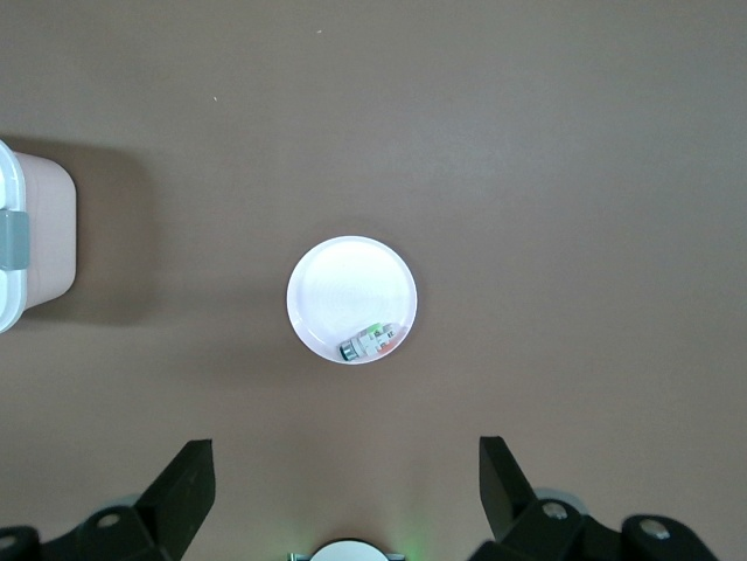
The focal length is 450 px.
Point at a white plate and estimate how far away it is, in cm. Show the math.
Pixel: (333, 281)
Endpoints: (286, 300), (417, 300)
Span in the image = 417 - 286 = 131 px
Physical span ≈ 18.6 cm
Distance from the camera = focal length · physical span / span in the image = 450 · 18.6 / 131 = 63.9 cm
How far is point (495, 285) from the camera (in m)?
0.653
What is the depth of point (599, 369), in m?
0.671
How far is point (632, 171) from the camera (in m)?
0.628
